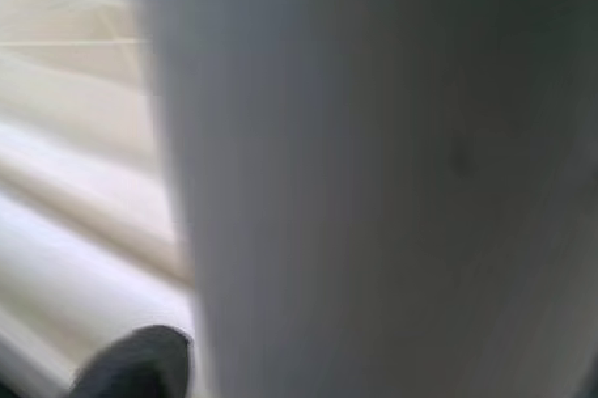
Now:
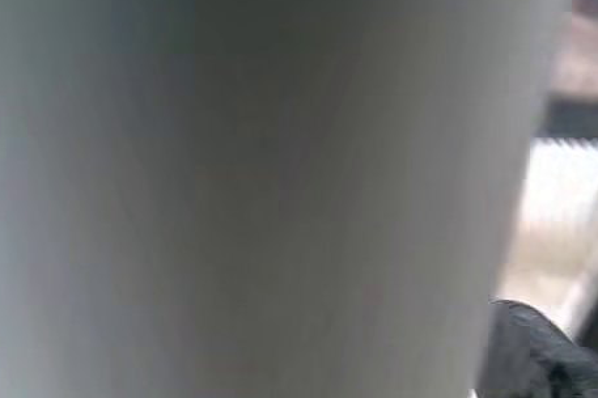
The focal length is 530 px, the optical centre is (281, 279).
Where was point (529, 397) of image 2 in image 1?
on the gripper
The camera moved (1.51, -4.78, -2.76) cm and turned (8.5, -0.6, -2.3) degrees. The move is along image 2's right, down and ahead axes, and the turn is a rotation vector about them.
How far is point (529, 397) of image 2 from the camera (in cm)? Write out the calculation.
Match in image 1: it moves with the camera, so can't triangulate
Depth ≈ 7.1 cm
